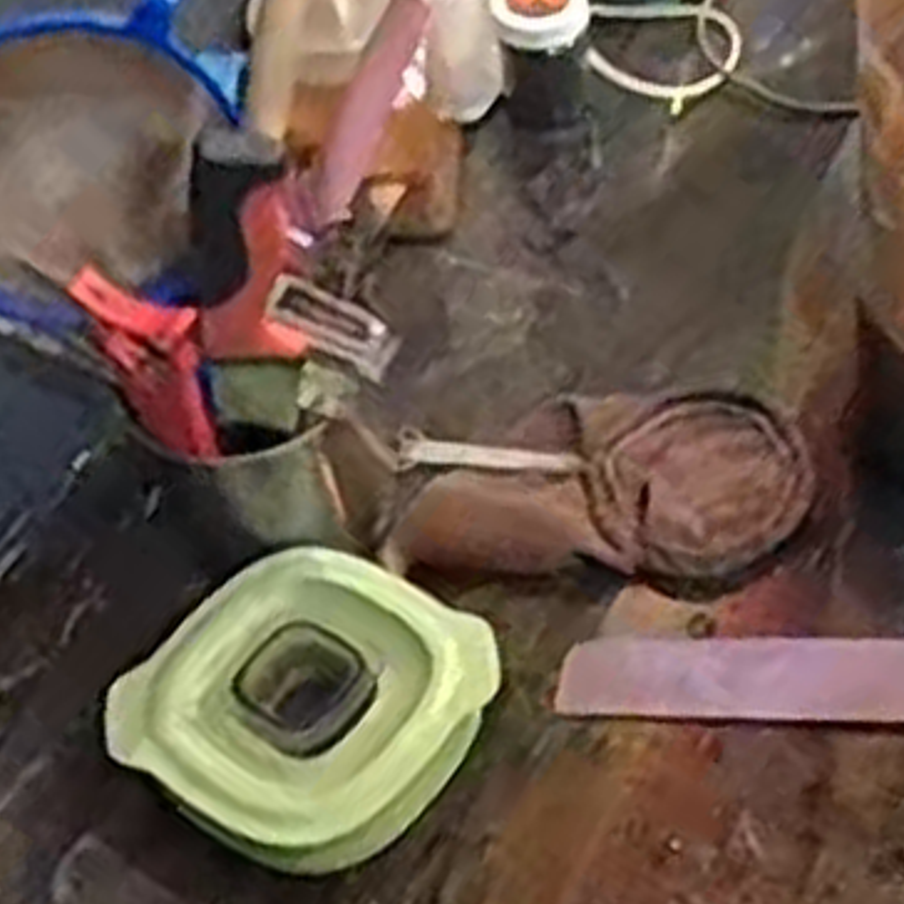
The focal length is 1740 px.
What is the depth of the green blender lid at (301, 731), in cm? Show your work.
Edge pixels: (404, 578), (206, 834)
Actual span ≈ 14.1 cm
Apparent span = √((404 − 206)² + (834 − 578)²) = 324 px
Depth = focal length × actual span ÷ apparent span = 1740 × 14.1 ÷ 324 = 75.7 cm
